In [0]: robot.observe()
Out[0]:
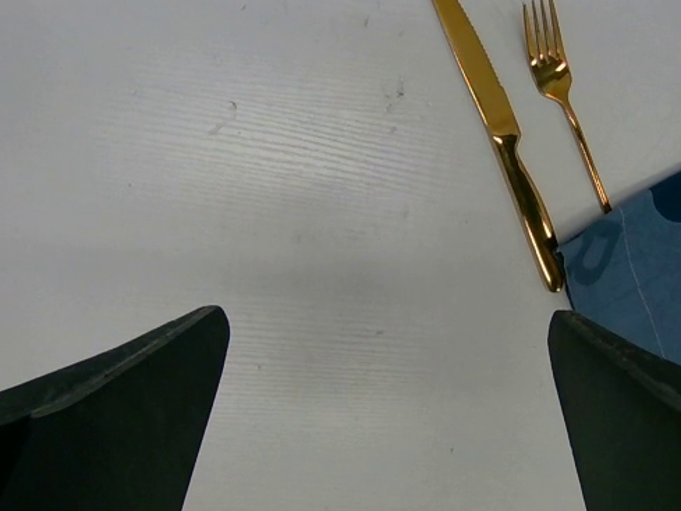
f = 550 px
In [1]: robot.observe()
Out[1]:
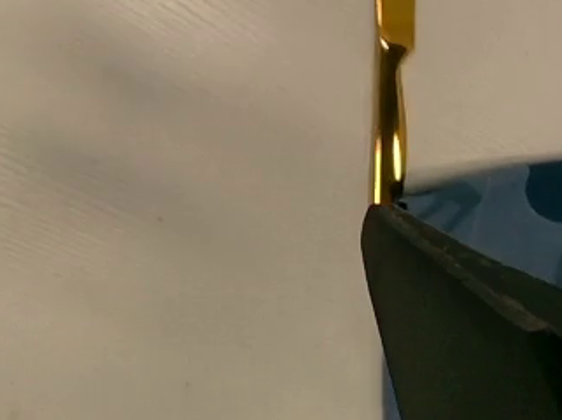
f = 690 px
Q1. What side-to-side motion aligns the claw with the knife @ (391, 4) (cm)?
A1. right: 10.4 cm

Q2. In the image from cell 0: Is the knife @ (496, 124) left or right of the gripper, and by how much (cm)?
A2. right: 5.8 cm

